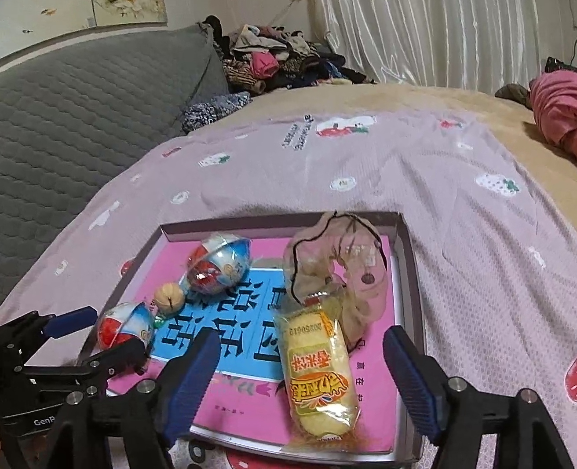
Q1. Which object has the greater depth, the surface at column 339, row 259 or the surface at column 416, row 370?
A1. the surface at column 339, row 259

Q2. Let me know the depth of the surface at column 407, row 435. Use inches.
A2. 4.6 inches

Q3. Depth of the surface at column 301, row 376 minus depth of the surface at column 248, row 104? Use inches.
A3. -43.1 inches

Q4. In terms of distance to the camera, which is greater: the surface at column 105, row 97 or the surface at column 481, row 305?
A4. the surface at column 105, row 97

